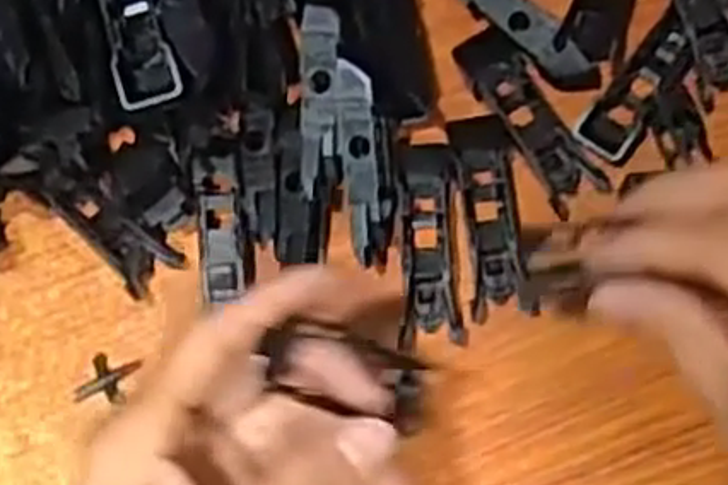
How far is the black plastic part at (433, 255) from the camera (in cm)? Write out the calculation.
Edge pixels: (426, 142), (435, 334)
Physical size ≈ 6.5 cm
Size in pixels = √((435 - 426)² + (334 - 142)²) = 192 px
Focal length ≈ 1140 px
Depth = focal length · physical size / size in pixels = 1140 · 6.5 / 192 = 38.6 cm
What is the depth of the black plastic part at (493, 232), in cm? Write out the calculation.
Edge pixels: (476, 118), (501, 307)
Physical size ≈ 6.5 cm
Size in pixels = √((501 - 476)² + (307 - 118)²) = 191 px
Depth = focal length · physical size / size in pixels = 1140 · 6.5 / 191 = 38.8 cm
